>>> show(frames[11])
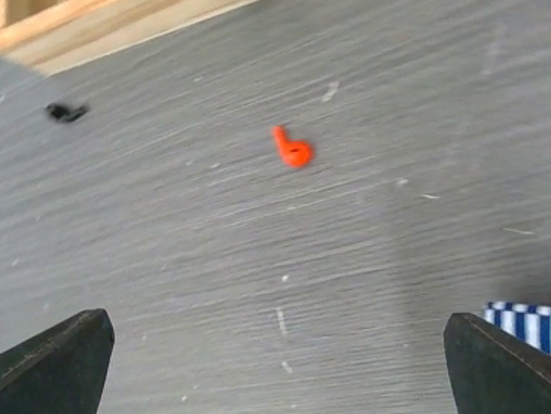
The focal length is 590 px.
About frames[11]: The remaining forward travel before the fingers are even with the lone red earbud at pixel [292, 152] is 7 inches.
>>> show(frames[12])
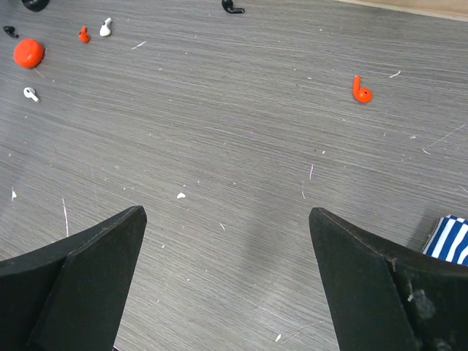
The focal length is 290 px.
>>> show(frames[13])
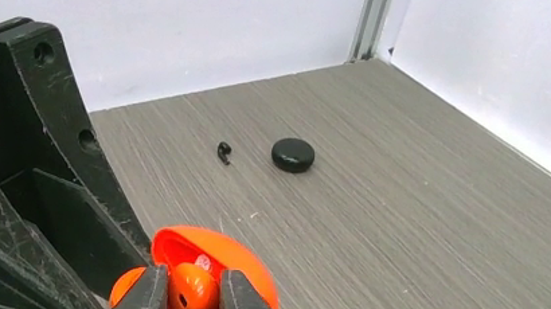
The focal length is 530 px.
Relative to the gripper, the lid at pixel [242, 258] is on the right.
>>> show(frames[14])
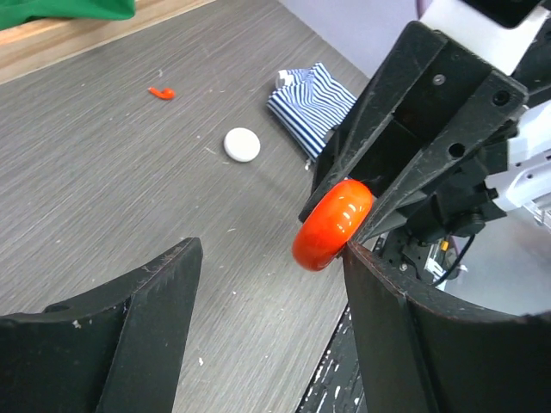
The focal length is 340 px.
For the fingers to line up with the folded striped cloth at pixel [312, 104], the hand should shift 2 inches right.
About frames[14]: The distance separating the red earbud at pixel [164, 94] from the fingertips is 15 inches.
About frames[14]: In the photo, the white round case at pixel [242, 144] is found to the left of the gripper.
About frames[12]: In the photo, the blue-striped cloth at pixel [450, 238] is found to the right of the gripper.
